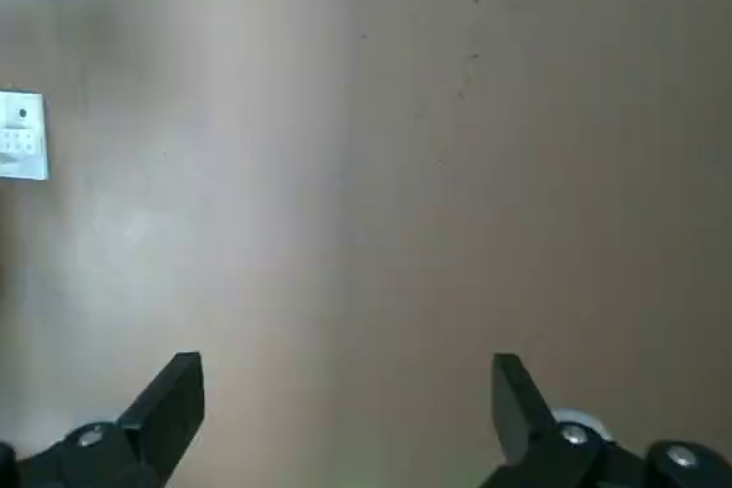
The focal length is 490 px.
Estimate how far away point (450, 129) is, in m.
0.541
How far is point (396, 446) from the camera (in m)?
0.623
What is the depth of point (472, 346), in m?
0.590
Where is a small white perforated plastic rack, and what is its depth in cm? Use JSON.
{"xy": [9, 141], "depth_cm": 55.4}
